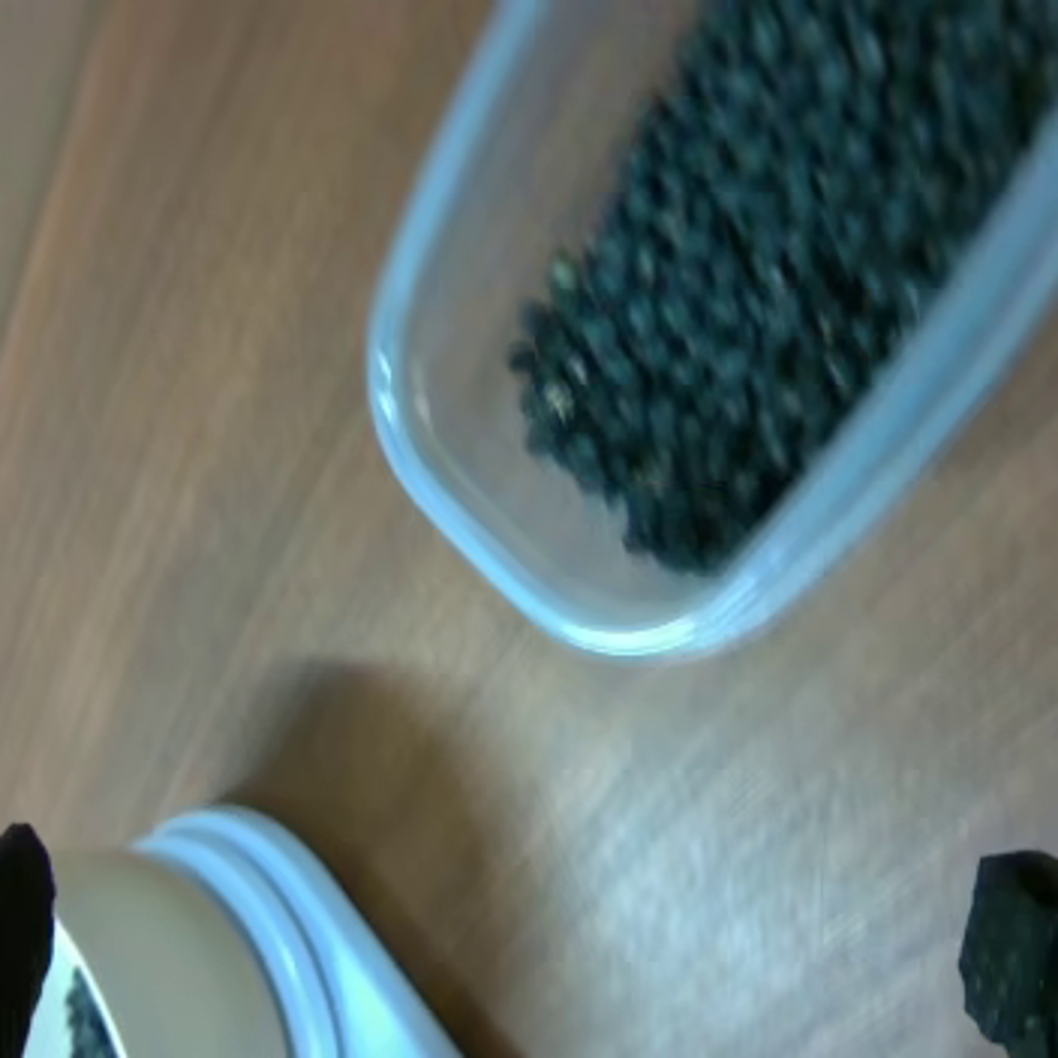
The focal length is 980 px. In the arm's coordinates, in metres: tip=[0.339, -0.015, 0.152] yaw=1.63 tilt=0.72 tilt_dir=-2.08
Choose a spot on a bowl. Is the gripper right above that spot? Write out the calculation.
Bowl: pixel (572, 64)
Where the gripper would land: (945, 656)
Gap right in the image ≈ -0.064 m
Gap up in the image ≈ 0.129 m
Image right, in the arm's axes = (cos(yaw), sin(yaw)) = (cos(1.63), sin(1.63)) = (-0.059, 0.998)
Image up, in the arm's axes = (-sin(yaw), cos(yaw)) = (-0.998, -0.059)
Move = gap right × image right + gap up × image up = -0.064 × (-0.059, 0.998) + 0.129 × (-0.998, -0.059) = (-0.125, -0.071) m
Target = tip + move = (0.339, -0.015) + (-0.125, -0.071) = (0.214, -0.086) m
Length of the move = √((-0.125)² + (-0.071)²) = 0.144 m
Lined up (within 0.02 m)? 0.144 ≥ 0.02, so no
